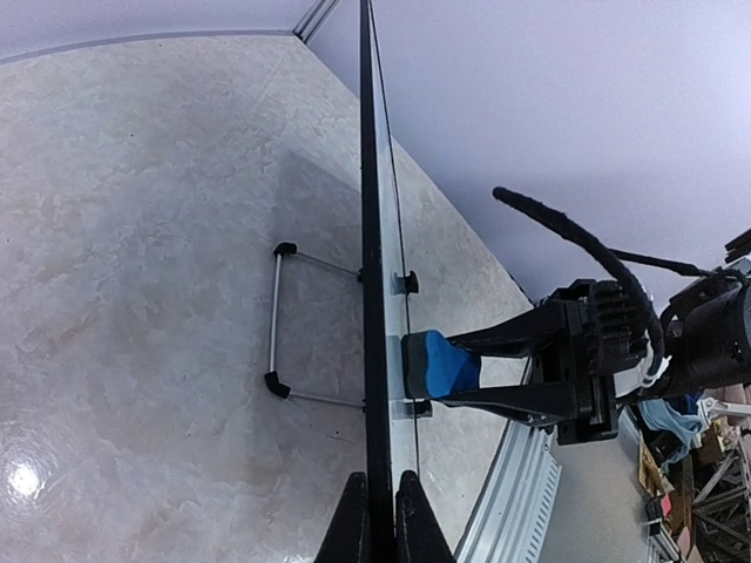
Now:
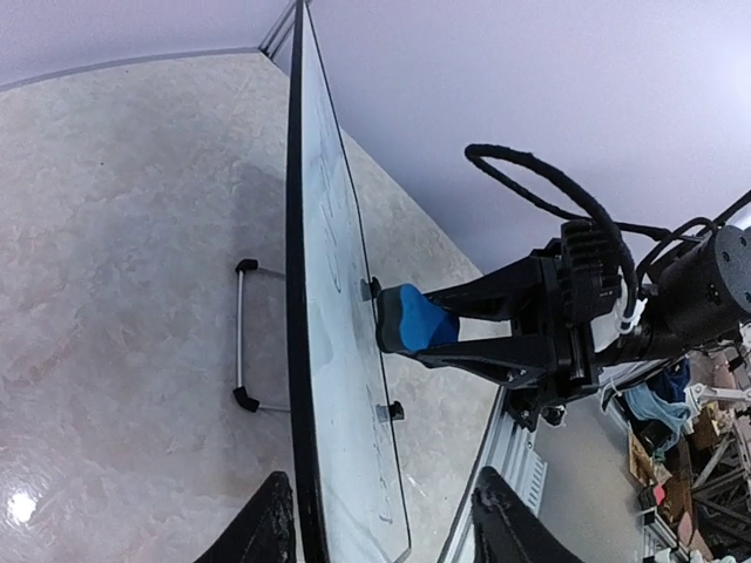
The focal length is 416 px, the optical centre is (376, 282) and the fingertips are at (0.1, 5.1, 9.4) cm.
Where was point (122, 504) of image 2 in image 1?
[136, 487]
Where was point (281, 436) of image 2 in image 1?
[303, 424]
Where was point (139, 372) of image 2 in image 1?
[160, 350]
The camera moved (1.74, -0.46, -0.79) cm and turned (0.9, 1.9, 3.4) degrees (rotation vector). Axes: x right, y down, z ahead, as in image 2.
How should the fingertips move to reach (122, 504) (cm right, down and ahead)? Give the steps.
Same point in image 1: (136, 487)
Lens distortion: too large to triangulate
Depth by eye ≈ 22.1 cm
Right of the camera ≈ -17.6 cm
Down from the camera ≈ 15.4 cm
From the fingertips = (right, down, depth) - fingertips = (-17.6, 15.4, 22.1) - (0.1, 5.1, 9.4) = (-17.7, 10.3, 12.7) cm
Between the fingers? no
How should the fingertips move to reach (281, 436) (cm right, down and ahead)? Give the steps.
Same point in image 1: (303, 424)
Lens distortion: too large to triangulate
Depth by eye ≈ 33.3 cm
Right of the camera ≈ -8.2 cm
Down from the camera ≈ 13.2 cm
From the fingertips = (right, down, depth) - fingertips = (-8.2, 13.2, 33.3) - (0.1, 5.1, 9.4) = (-8.3, 8.1, 23.9) cm
Between the fingers? no
